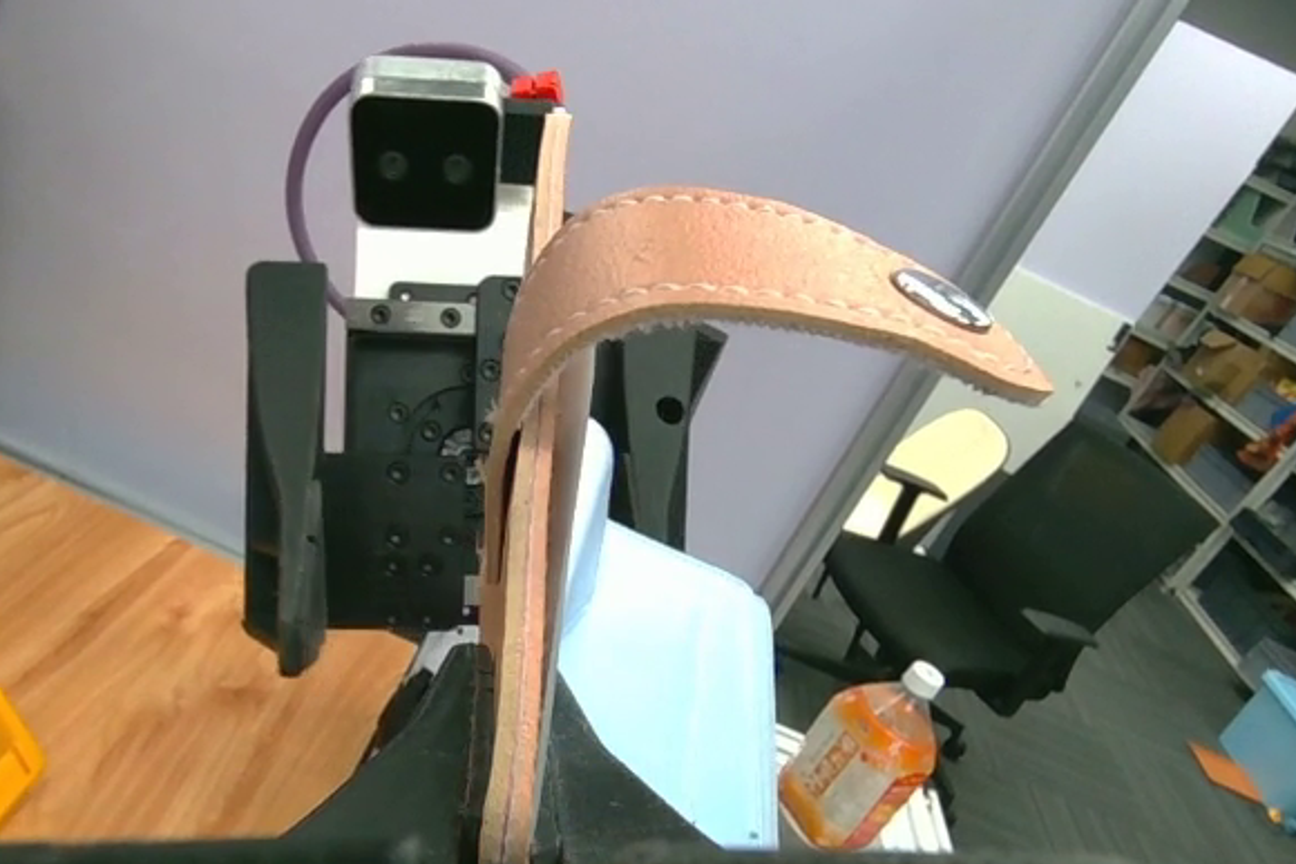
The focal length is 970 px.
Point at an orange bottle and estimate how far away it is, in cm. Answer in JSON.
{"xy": [861, 764], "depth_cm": 85.9}
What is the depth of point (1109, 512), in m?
2.344
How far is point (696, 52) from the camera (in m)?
0.746
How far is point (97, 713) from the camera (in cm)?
73.4
